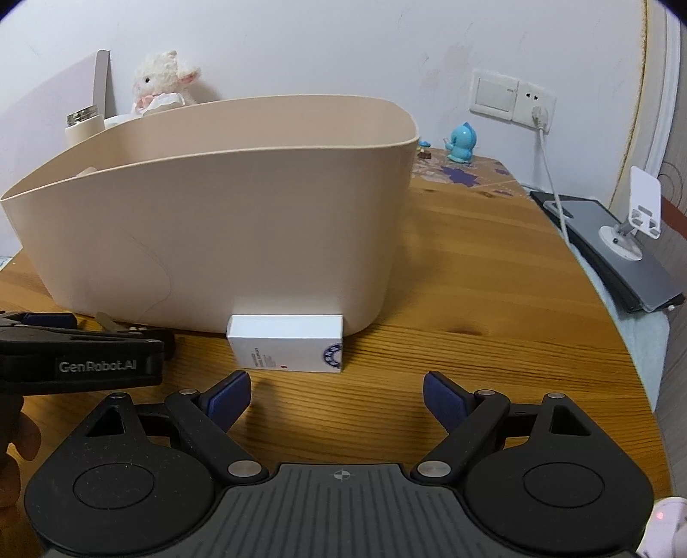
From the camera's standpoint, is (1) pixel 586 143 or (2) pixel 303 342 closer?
(2) pixel 303 342

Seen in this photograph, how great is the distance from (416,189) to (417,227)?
0.327 ft

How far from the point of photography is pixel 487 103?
0.457 metres

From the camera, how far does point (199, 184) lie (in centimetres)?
10.9

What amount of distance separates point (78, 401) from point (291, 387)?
142mm

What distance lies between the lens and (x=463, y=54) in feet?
1.330

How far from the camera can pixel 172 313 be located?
0.553ft

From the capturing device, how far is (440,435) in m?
0.148

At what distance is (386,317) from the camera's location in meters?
0.209

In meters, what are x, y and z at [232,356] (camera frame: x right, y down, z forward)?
(-0.064, 0.032, 0.180)

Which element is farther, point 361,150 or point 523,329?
point 523,329

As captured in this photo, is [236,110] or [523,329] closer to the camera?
[523,329]

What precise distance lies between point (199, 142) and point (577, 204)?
0.629m

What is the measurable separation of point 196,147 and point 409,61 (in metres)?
0.404

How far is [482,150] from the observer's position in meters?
0.522

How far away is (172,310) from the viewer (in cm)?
16.7

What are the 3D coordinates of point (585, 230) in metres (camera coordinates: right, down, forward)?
(0.403, -0.119, 0.410)

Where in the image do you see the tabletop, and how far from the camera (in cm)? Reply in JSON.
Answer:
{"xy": [493, 300], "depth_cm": 22.4}
